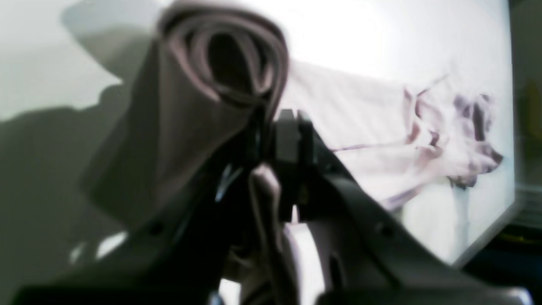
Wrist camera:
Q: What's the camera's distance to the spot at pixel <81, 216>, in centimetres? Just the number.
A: 12.7
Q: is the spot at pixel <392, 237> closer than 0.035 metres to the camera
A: no
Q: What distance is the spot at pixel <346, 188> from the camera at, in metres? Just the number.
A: 0.076
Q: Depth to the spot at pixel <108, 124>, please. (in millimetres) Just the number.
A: 133
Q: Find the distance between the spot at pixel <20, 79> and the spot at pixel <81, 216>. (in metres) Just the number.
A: 0.065
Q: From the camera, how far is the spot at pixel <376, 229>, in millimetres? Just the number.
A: 63
